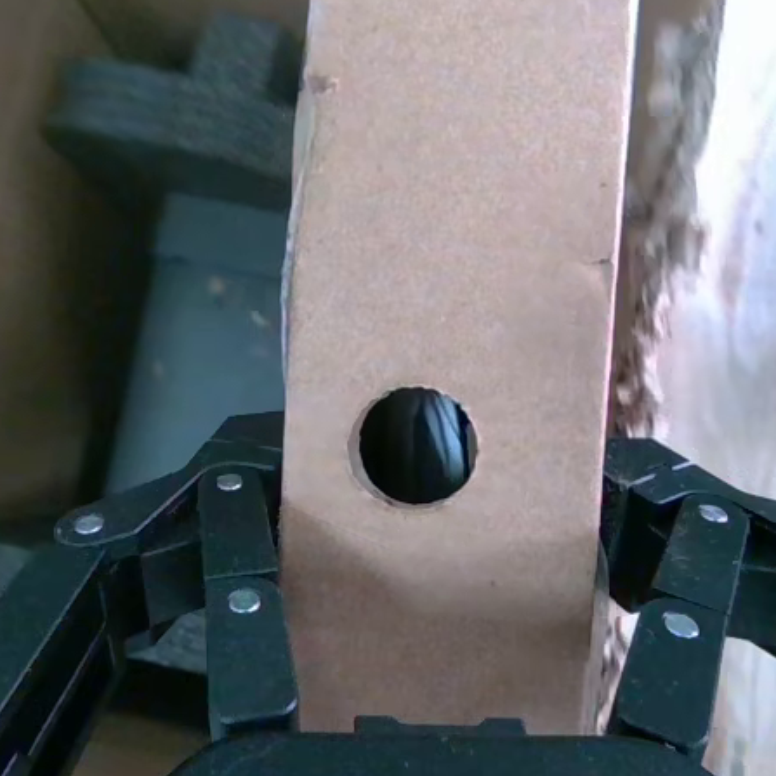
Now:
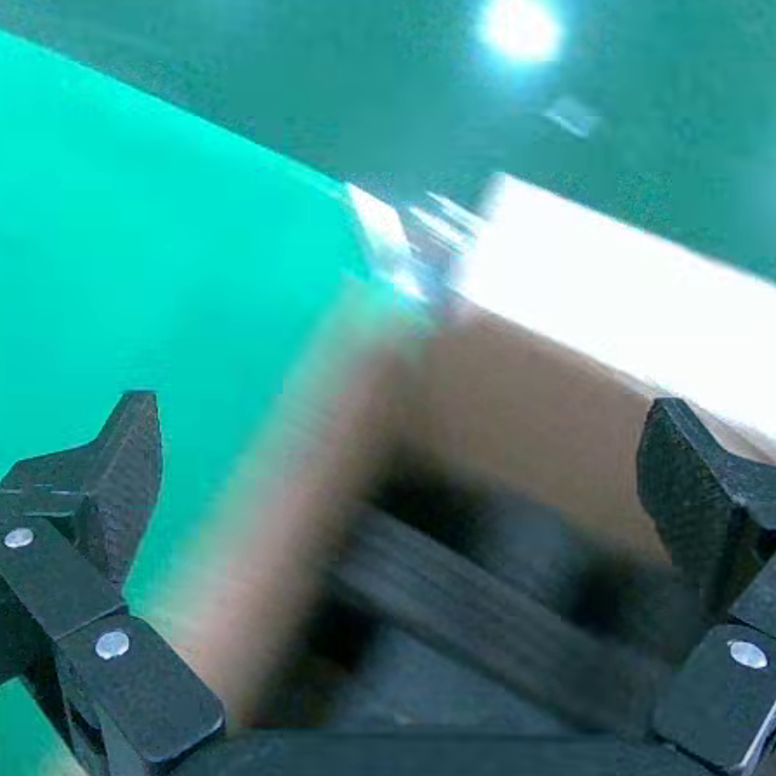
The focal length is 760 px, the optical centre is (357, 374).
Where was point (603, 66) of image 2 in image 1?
out of view
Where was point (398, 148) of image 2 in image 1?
out of view
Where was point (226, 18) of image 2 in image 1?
out of view
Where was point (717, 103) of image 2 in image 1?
out of view
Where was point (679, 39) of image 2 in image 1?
out of view
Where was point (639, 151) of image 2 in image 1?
out of view
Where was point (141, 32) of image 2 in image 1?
out of view
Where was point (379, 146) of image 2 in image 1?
out of view
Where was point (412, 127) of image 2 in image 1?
out of view
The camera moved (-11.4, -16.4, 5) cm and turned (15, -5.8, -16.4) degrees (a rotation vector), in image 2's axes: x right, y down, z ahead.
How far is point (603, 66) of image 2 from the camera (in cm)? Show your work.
Match in image 1: out of view, so can't triangulate
Depth ~ 50.7 cm
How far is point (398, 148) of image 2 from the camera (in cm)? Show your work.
Match in image 1: out of view, so can't triangulate
Depth ~ 50.4 cm
